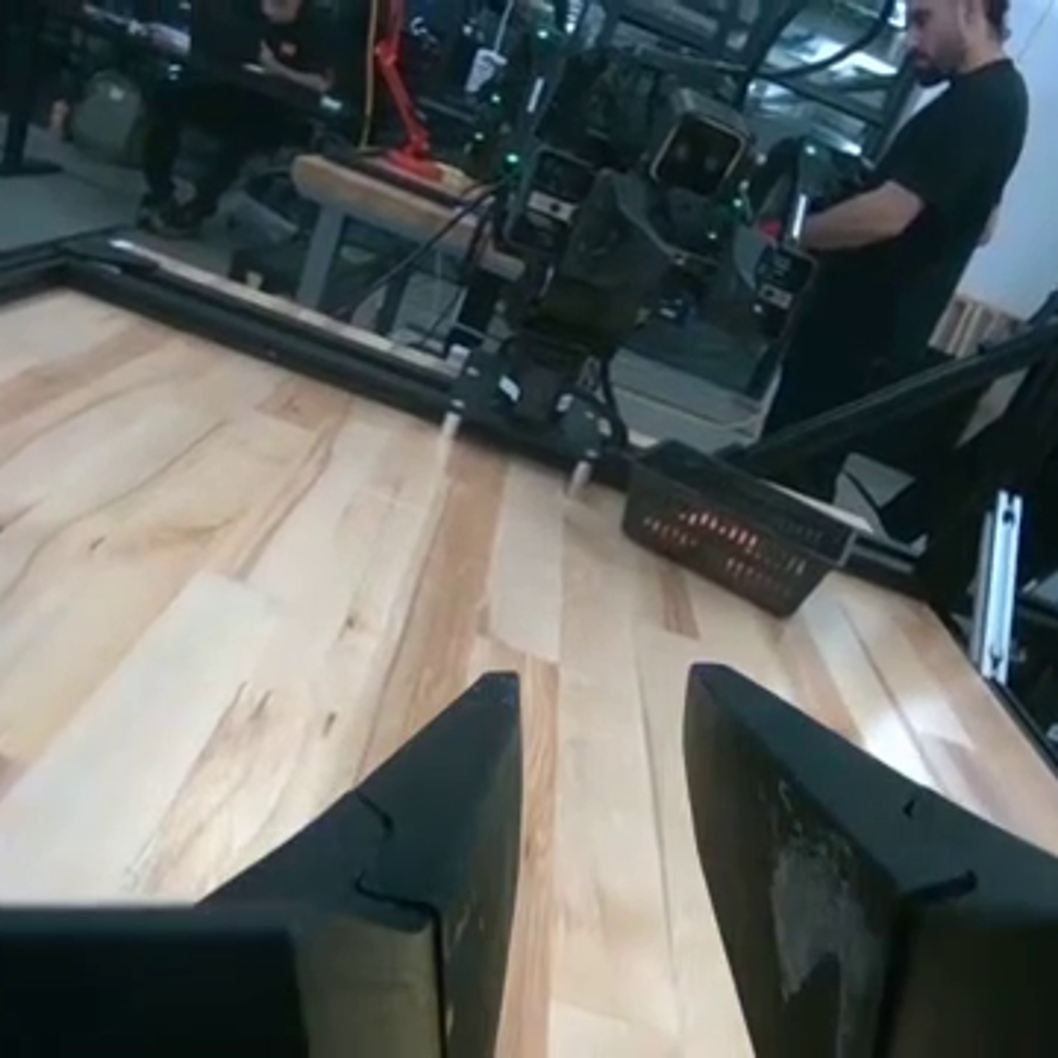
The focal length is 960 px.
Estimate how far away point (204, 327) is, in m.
0.725
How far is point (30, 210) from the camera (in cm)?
382.7
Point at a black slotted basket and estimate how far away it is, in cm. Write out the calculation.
Position in the image: (706, 515)
Endpoints: (629, 479), (821, 575)
Apparent size = √((821 - 629)² + (575 - 479)²) = 215 px
Actual size ≈ 13.9 cm
Distance = focal length × actual size / apparent size = 960 × 13.9 / 215 = 62.1 cm
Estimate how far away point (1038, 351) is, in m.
0.693
